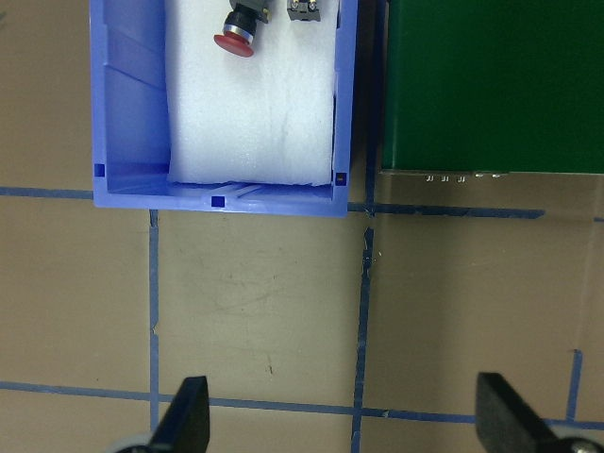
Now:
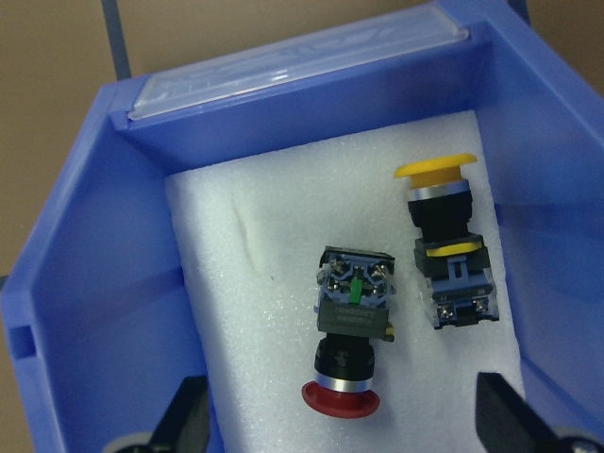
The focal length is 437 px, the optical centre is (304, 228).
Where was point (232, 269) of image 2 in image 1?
out of view
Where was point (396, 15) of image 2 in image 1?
out of view
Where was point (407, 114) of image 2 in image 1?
out of view
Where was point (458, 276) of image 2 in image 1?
out of view
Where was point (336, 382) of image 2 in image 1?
[232, 27]
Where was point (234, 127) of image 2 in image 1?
out of view
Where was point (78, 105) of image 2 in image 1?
out of view
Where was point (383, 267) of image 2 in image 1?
out of view
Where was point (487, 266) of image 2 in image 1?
out of view
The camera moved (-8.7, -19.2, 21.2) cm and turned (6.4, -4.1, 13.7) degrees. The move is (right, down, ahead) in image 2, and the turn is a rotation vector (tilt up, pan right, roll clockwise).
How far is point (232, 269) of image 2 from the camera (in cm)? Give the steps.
In image 1: out of view, so can't triangulate
Depth by eye ≈ 24.4 cm
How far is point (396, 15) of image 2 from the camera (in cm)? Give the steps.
In image 1: out of view, so can't triangulate
Depth by eye ≈ 20.7 cm
